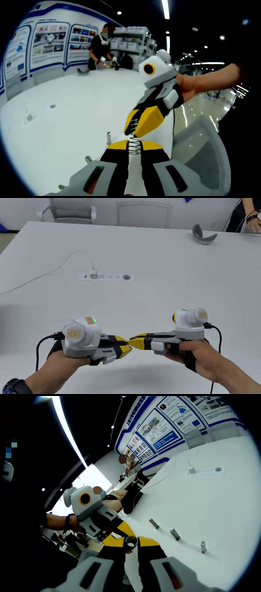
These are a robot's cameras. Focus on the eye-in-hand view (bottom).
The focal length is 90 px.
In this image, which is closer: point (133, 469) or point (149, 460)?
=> Point (133, 469).
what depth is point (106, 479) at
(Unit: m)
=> 4.5 metres.
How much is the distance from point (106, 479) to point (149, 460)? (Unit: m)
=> 2.5 metres.
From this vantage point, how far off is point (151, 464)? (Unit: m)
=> 3.3 metres.
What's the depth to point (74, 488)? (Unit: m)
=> 0.2 metres.
